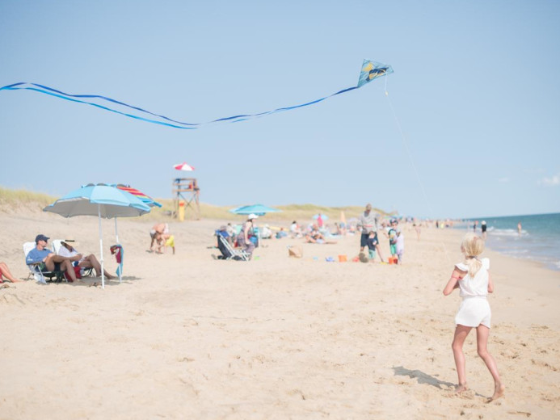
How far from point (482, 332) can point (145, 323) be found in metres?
4.39

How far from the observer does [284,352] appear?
5.07 meters

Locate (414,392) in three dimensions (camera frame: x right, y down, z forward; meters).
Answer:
(1.23, 1.67, 4.03)

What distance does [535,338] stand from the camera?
578 centimetres

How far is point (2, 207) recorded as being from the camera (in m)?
17.9

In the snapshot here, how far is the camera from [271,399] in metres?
3.77

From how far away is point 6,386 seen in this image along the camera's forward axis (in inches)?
146

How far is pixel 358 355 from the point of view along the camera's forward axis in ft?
16.5

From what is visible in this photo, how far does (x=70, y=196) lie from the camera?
28.3 ft

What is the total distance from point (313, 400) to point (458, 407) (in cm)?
121

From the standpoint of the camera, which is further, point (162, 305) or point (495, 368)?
point (162, 305)

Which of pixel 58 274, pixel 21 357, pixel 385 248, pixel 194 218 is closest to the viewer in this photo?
pixel 21 357

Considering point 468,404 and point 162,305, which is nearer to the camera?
point 468,404

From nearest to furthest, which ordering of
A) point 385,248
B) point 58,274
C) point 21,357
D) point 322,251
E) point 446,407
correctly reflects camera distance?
point 446,407
point 21,357
point 58,274
point 322,251
point 385,248

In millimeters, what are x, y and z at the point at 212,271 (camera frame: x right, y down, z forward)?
(-1867, 1702, 12008)

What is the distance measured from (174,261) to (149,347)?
9.64 m

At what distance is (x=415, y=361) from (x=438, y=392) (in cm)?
89

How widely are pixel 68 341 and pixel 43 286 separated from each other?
13.2 ft

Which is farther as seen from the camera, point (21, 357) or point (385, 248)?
point (385, 248)

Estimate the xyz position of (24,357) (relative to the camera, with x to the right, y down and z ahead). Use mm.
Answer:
(-2617, 1512, 4442)

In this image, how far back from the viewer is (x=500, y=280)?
40.0ft

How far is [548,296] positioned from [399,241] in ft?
15.9

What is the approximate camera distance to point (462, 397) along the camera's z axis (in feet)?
12.7
